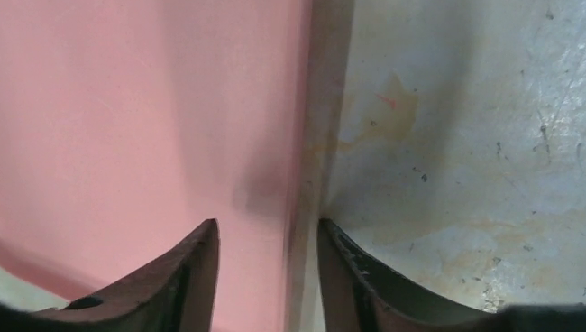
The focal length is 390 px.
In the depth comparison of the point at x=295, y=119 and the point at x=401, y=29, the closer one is the point at x=401, y=29.
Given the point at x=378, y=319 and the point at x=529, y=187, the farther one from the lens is the point at x=529, y=187.
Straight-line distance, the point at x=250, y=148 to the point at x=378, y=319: 0.090 m.
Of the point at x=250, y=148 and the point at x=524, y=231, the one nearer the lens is the point at x=524, y=231.
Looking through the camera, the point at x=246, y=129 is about 0.140 m away.
